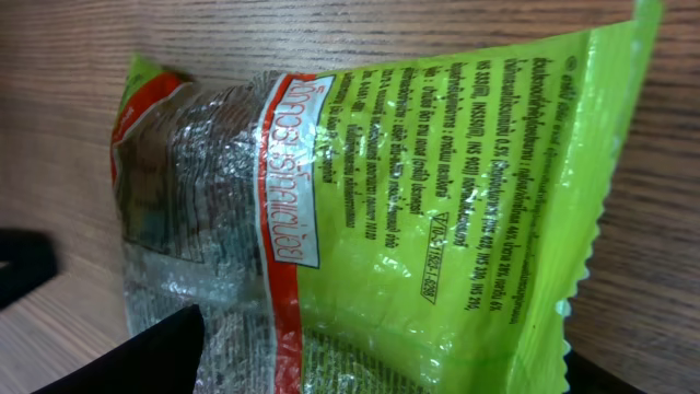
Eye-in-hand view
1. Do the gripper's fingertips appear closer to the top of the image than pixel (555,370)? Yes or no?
Yes.
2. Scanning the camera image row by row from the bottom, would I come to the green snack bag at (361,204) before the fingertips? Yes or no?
No.
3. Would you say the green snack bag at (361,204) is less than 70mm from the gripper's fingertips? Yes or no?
Yes.
